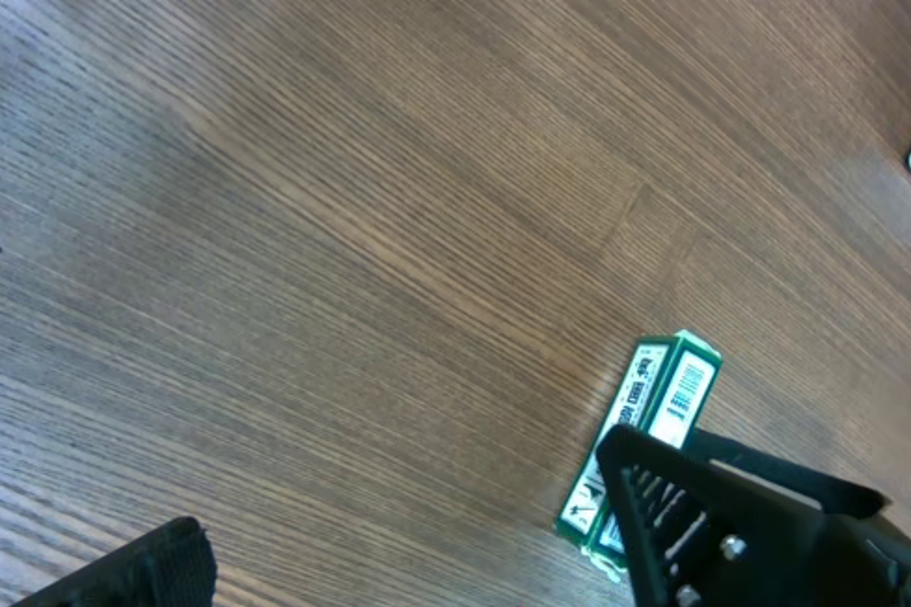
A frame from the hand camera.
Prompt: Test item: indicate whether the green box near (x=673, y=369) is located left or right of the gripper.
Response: Right

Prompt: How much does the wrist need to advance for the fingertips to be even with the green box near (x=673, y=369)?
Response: 0.143 m

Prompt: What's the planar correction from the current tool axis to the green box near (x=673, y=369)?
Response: 0.064 m right, 0.047 m down

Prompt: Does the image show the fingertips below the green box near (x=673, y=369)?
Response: Yes

